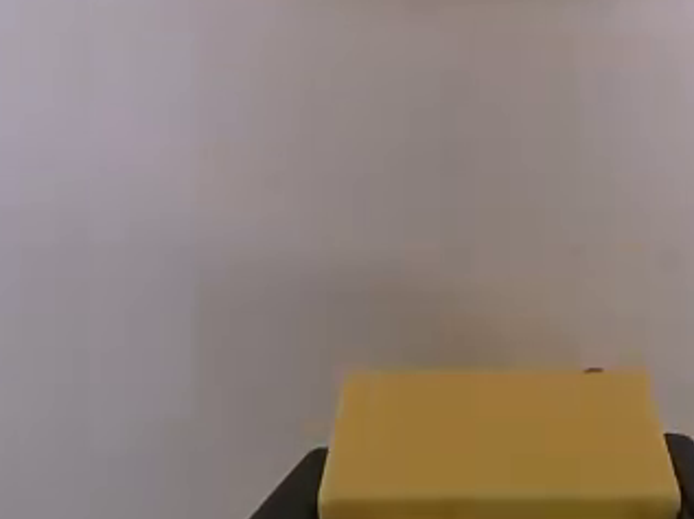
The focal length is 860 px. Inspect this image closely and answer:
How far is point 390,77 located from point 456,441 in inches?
1.87

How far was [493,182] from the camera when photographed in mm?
109

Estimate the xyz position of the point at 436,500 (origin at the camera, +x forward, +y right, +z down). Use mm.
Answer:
(76, 8, 21)

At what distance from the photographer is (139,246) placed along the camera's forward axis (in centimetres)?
12.0

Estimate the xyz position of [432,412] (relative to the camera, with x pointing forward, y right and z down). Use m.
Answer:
(0.087, 0.009, 0.015)

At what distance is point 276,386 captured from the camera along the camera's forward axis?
123 mm

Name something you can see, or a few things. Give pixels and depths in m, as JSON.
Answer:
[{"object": "yellow block", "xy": [498, 458], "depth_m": 0.080}]

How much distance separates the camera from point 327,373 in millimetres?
121

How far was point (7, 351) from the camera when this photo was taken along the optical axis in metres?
0.13

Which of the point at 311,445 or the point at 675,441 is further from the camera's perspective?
the point at 311,445

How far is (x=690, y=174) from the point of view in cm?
10.4

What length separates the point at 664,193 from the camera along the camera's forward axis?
0.10 meters

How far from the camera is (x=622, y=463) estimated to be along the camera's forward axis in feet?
0.26

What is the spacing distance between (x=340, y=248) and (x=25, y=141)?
0.04 meters

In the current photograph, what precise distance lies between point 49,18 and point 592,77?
6.9cm

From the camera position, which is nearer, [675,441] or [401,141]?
[675,441]

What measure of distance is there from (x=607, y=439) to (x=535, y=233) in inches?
1.38
